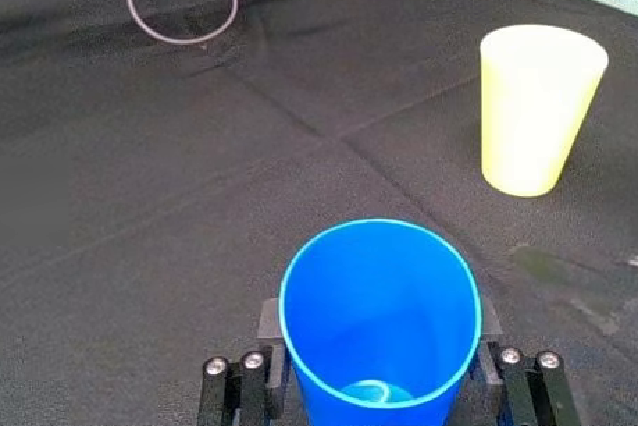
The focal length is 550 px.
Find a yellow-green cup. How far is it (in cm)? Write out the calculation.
Pixel: (533, 149)
Edge pixels: (489, 181), (555, 28)
Apparent span = √((555 − 489)² + (181 − 28)²) = 167 px
True span ≈ 9.4 cm
Distance from the camera = focal length × true span / apparent span = 550 × 9.4 / 167 = 31.0 cm
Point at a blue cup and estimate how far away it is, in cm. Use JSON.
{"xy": [378, 305], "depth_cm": 18.9}
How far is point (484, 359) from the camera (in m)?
0.154
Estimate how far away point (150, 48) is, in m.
0.488
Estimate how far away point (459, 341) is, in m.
0.170
